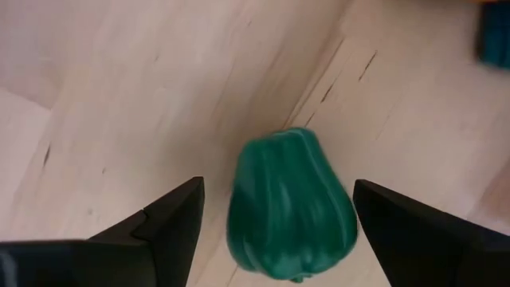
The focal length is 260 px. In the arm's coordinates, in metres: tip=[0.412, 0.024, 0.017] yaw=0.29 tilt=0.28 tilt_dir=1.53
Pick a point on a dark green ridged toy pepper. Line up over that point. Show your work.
Dark green ridged toy pepper: at (290, 202)
Spot straight below the gripper: (279, 190)
Gap right in the picture ≈ 0.001 m
Gap up in the picture ≈ 0.000 m
Picture right, in the arm's axes = (cos(yaw), sin(yaw)) = (cos(0.29), sin(0.29)) = (0.958, 0.286)
Picture up, in the arm's axes = (-sin(yaw), cos(yaw)) = (-0.286, 0.958)
Move = gap right × picture right + gap up × picture up = 0.001 × (0.958, 0.286) + 0.000 × (-0.286, 0.958) = (0.001, 0.000) m
Target = tip + move = (0.412, 0.024) + (0.001, 0.000) = (0.413, 0.024) m
Distance to move = √(0.001² + 0.000²) = 0.001 m
Lined up to begin with (within 0.02 m)? 0.001 < 0.02, so yes
